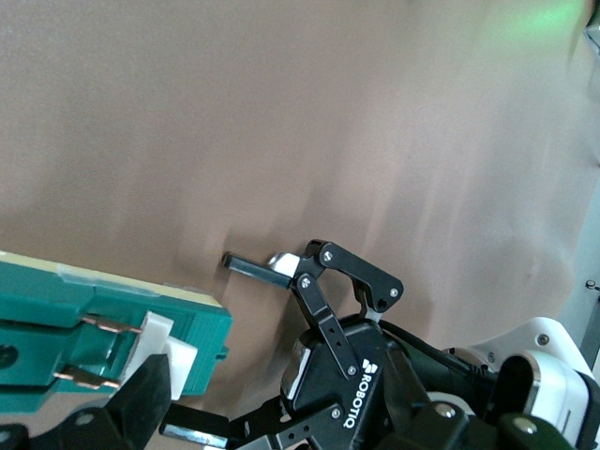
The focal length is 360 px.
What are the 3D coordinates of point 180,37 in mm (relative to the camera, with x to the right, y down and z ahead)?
(-58, -90, 172)

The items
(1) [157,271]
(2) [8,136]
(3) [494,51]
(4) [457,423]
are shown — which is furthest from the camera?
(3) [494,51]

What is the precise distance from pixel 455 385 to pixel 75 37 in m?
0.26

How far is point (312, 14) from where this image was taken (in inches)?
8.25

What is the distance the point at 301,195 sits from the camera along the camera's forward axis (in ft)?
0.76

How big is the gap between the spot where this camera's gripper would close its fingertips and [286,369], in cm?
6.0

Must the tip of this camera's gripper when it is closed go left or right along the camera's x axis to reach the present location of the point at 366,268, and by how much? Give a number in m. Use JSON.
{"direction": "right", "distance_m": 0.048}

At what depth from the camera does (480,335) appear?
1.331ft

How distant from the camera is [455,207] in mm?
330

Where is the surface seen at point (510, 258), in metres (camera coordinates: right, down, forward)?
(0.238, 0.036, 0.412)

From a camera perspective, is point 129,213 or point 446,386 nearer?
point 129,213

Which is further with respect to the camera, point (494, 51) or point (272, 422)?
point (494, 51)

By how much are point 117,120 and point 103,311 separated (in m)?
0.09

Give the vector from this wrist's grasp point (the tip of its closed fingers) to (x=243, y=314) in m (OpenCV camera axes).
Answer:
(-0.026, -0.005, 0.060)

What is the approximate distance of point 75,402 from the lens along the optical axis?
0.18 m

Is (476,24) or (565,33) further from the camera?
(565,33)

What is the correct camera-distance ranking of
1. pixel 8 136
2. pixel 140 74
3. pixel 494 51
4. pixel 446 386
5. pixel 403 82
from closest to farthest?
1. pixel 8 136
2. pixel 140 74
3. pixel 446 386
4. pixel 403 82
5. pixel 494 51

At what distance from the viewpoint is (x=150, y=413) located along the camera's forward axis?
0.420 feet

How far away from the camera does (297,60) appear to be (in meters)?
0.21

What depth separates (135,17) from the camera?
6.29 inches

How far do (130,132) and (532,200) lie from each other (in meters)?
0.43

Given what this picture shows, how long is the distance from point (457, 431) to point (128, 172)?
165 millimetres

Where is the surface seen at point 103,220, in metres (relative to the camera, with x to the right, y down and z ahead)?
(-0.093, -0.003, 0.169)

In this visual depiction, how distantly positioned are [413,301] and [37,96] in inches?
11.70

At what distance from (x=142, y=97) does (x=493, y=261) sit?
0.37 metres

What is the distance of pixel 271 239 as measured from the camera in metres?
0.22

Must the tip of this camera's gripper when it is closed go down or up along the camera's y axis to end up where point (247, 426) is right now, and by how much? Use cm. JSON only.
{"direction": "down", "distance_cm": 5.7}
